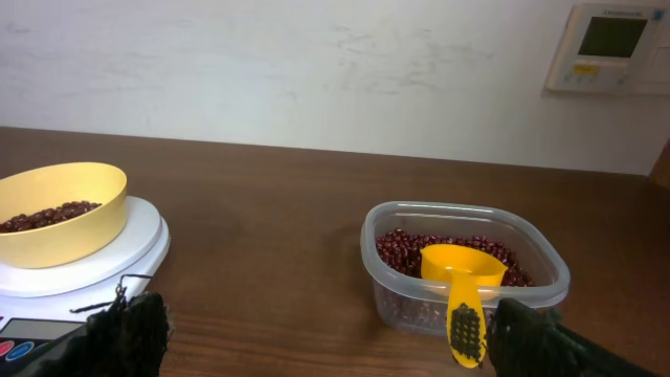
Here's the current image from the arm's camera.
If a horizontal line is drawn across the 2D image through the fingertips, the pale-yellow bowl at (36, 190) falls above it.
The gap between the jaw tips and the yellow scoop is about 23.8 cm.
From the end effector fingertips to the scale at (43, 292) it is 29.3 cm.
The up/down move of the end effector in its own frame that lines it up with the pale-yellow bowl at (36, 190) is 6.7 cm down.
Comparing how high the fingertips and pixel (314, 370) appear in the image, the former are higher.
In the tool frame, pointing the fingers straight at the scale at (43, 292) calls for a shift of 23.2 cm left and 11.7 cm down.
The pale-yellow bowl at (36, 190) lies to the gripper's left.
